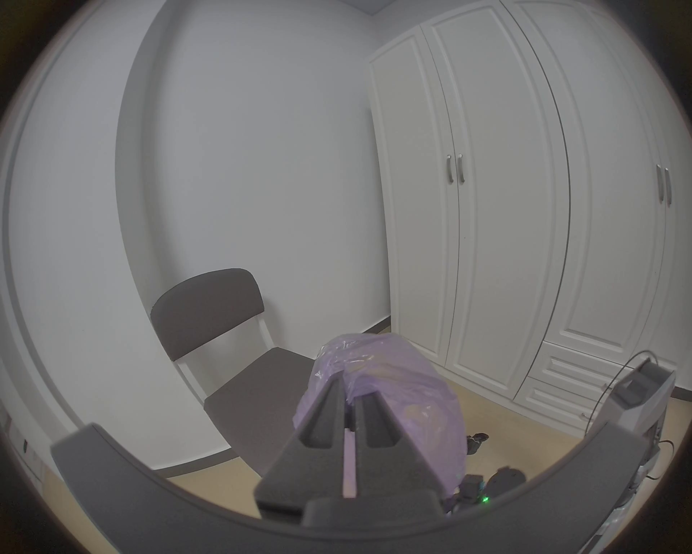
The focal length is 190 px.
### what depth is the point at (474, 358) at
29.2 in

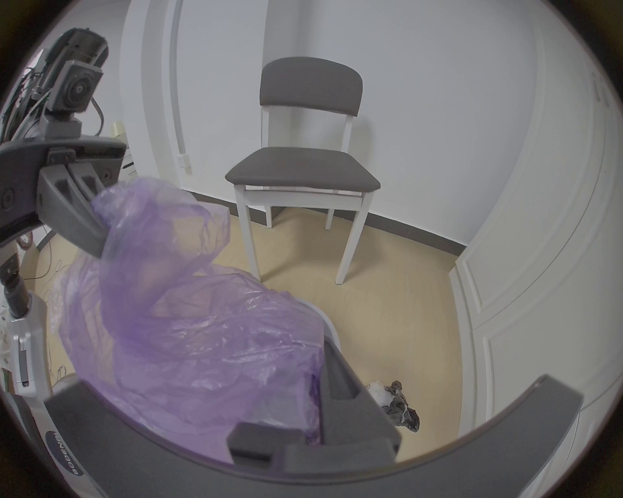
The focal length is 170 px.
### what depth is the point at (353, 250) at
22.0 in

